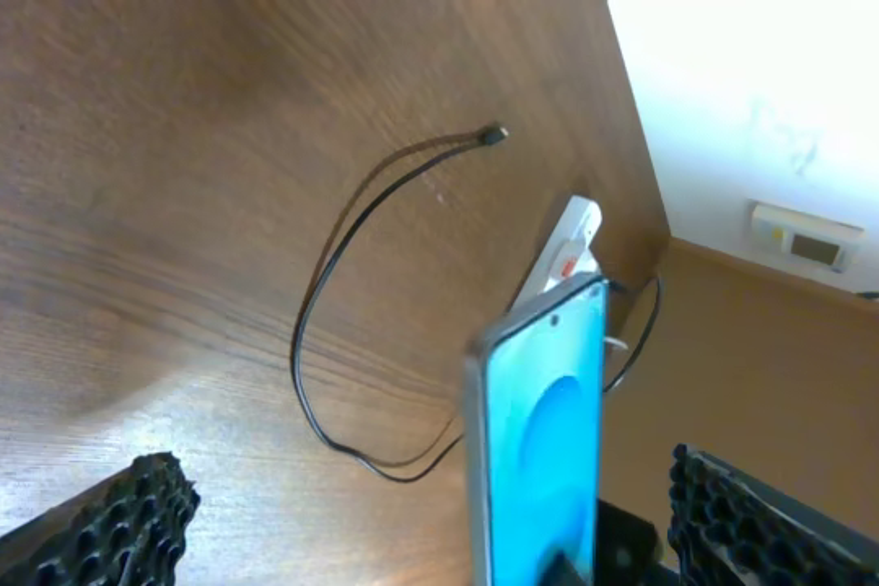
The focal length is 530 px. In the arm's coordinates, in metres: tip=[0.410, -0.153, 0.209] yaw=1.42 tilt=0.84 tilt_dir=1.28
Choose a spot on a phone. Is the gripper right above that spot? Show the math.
Phone: pixel (536, 355)
Going straight down, the gripper lands at: (43, 181)
Gap right in the picture: about 0.061 m
Gap up in the picture: about -0.015 m
Picture right, in the arm's axes = (cos(yaw), sin(yaw)) = (cos(1.42), sin(1.42)) = (0.150, 0.989)
Picture up, in the arm's axes = (-sin(yaw), cos(yaw)) = (-0.989, 0.150)
Move = gap right * picture right + gap up * picture up = 0.061 * (0.150, 0.989) + (-0.015) * (-0.989, 0.150) = (0.024, 0.058) m
Goal = tip + move = (0.410, -0.153) + (0.024, 0.058) = (0.434, -0.095) m
Distance to move = sqrt(0.024^2 + 0.058^2) = 0.063 m
Lined up (within 0.02 m)? 0.063 >= 0.02, so no
